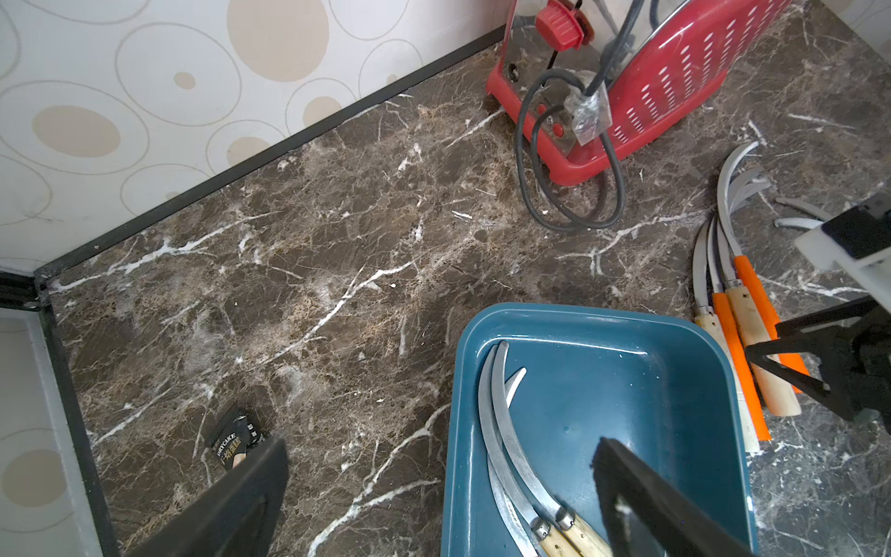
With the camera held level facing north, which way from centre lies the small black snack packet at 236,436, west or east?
west
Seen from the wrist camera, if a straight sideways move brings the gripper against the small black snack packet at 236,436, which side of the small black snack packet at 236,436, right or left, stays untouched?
left
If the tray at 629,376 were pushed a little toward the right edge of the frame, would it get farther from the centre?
yes
